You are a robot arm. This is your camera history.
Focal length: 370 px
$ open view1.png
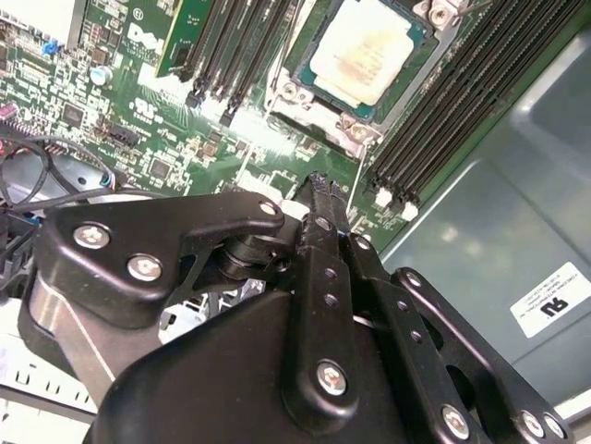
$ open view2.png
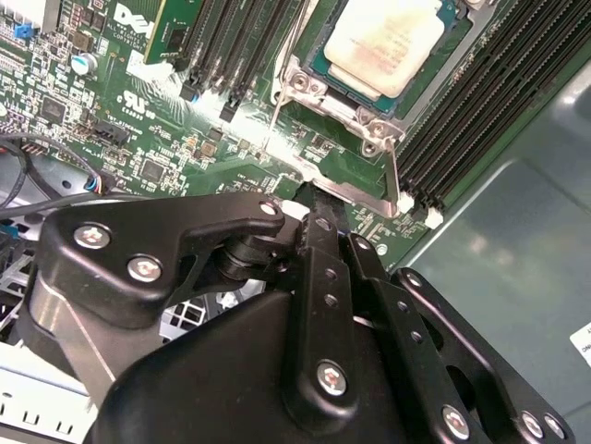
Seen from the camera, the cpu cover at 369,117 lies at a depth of 18.6 centimetres.
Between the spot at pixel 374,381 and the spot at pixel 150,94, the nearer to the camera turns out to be the spot at pixel 374,381.
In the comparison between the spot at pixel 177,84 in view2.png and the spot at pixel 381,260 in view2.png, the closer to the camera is the spot at pixel 177,84 in view2.png.
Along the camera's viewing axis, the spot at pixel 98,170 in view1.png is 25.0 centimetres out.
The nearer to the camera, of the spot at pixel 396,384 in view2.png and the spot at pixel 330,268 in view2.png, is the spot at pixel 396,384 in view2.png.
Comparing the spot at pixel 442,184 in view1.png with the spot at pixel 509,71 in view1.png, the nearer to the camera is the spot at pixel 509,71 in view1.png.
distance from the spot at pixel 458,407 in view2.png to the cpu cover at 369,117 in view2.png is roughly 14.6 centimetres
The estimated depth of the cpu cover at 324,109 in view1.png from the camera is 20.7 centimetres.
